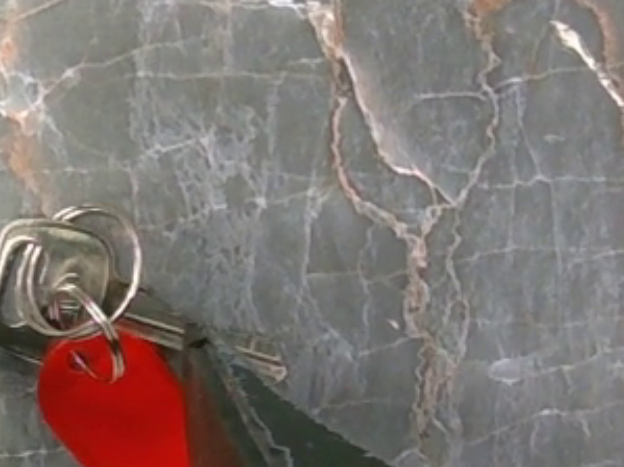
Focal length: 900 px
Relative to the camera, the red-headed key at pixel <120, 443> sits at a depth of 15.2 centimetres.
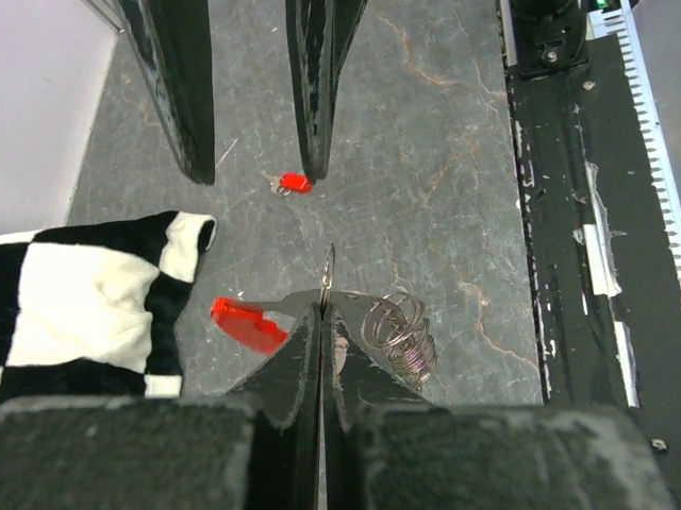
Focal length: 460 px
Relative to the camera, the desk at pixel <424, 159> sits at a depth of 53.6 centimetres.
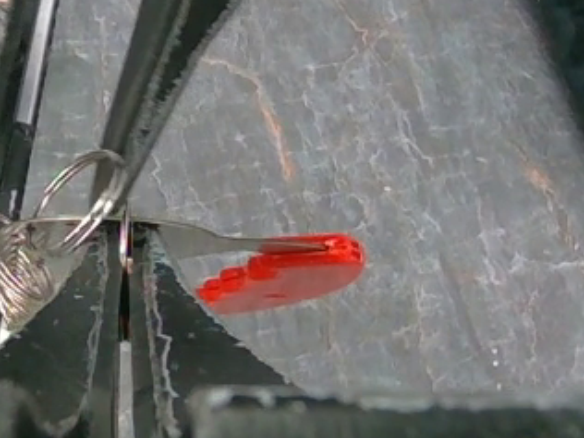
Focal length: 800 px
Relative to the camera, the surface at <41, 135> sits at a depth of 49.0 centimetres.
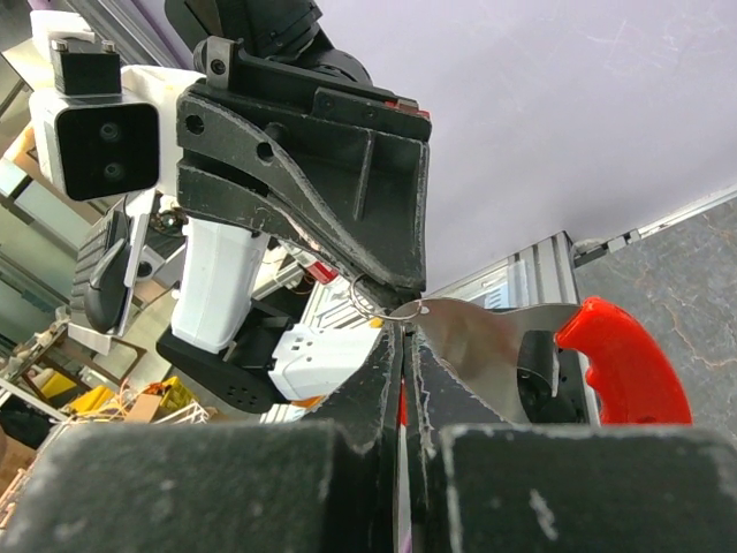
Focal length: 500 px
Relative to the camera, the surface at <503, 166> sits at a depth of 64.3 centimetres.
